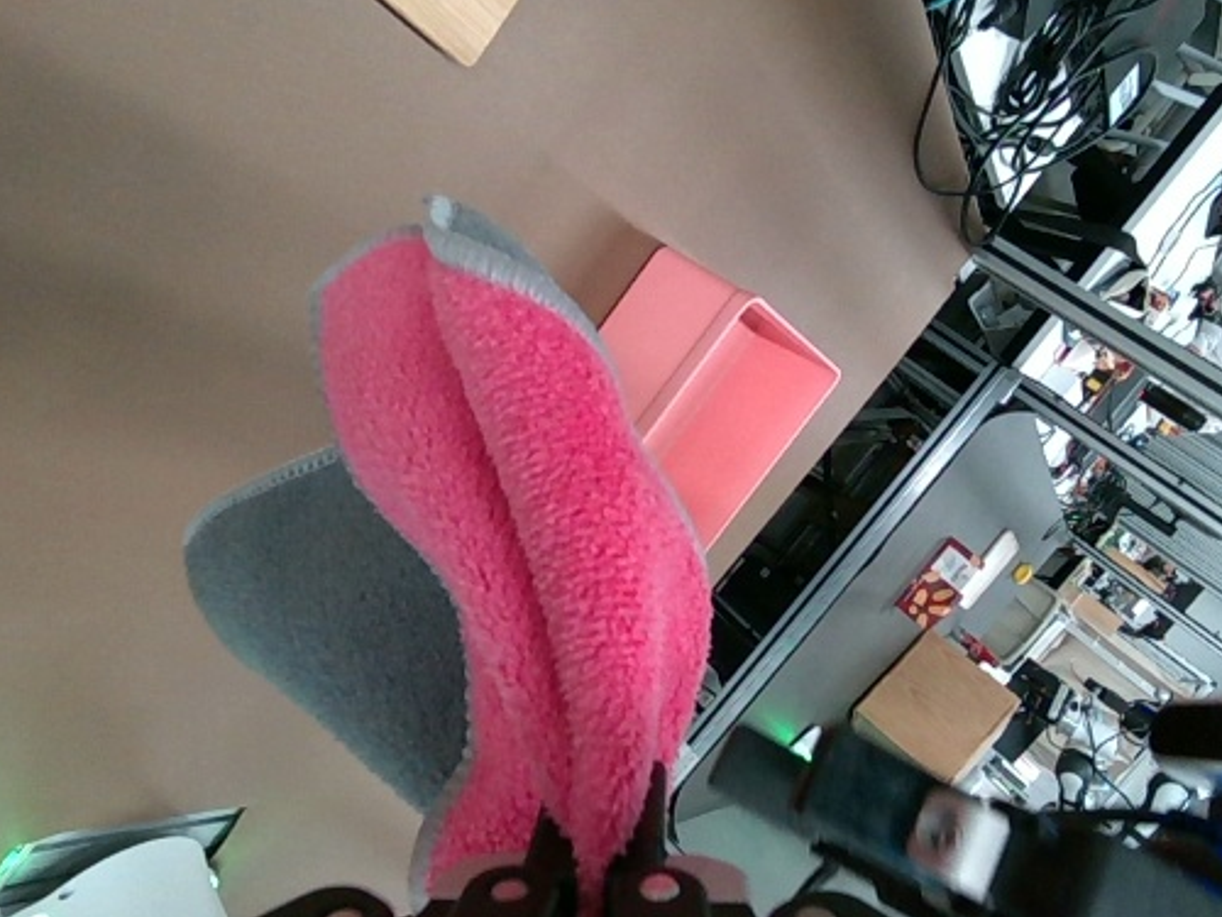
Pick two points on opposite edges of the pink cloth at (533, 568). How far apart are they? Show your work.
Physical size ~ 10.8 cm
Opposite edges: (464, 239), (600, 885)
Size in pixels = sqrt((600 - 464)**2 + (885 - 239)**2) = 660 px
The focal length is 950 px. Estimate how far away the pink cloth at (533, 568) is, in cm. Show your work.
Depth = focal length * physical size / size in pixels = 950 * 10.8 / 660 = 15.5 cm
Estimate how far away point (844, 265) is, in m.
1.006
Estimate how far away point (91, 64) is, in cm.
39.9
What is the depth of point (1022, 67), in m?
0.995
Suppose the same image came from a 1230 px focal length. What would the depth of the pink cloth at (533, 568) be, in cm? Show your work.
Depth = focal length * physical size / size in pixels = 1230 * 10.8 / 660 = 20.1 cm
